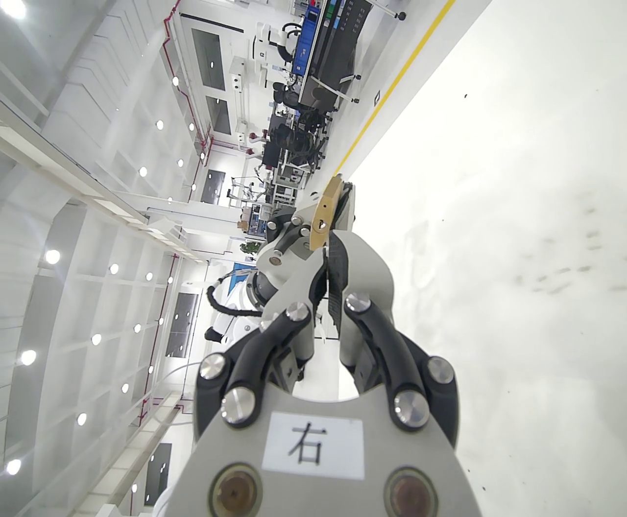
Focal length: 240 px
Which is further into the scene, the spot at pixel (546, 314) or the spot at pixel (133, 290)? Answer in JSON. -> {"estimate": "spot at pixel (133, 290)"}
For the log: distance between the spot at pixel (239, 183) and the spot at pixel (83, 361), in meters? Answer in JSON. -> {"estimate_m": 4.8}
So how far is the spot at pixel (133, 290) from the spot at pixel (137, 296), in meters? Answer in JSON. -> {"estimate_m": 0.2}
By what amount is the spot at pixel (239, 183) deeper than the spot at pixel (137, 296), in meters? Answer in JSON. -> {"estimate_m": 1.5}
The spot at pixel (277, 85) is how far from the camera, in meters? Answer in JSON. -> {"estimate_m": 4.0}
